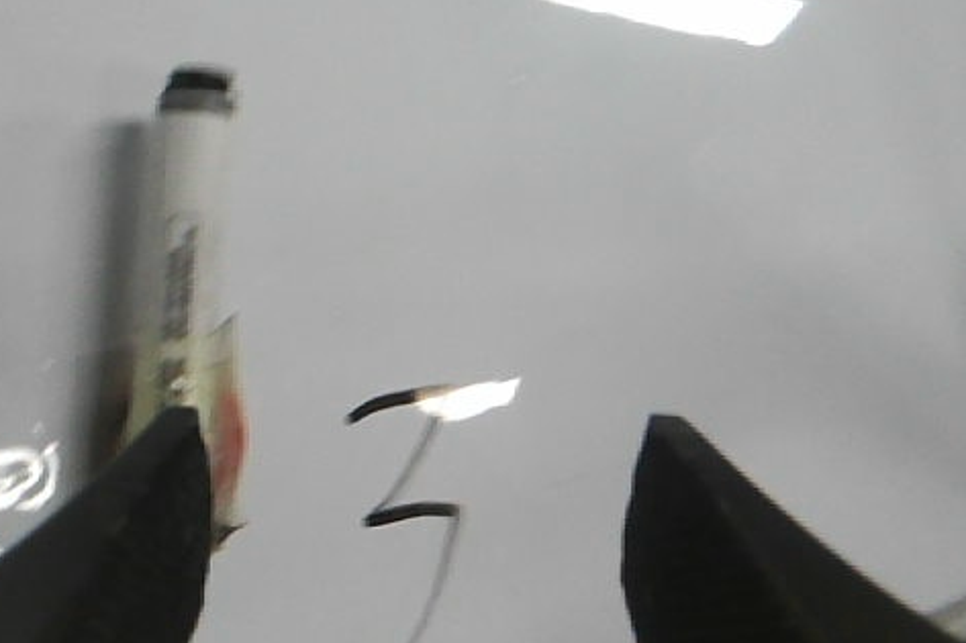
What's the sideways correction so the jaws line up with the marker located at (184,278)?
(A) left 4.5 cm (B) right 4.5 cm

(A) left 4.5 cm

